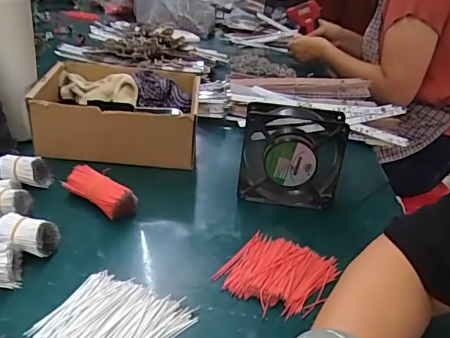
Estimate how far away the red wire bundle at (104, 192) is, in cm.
51.8
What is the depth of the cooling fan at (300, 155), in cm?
54.9
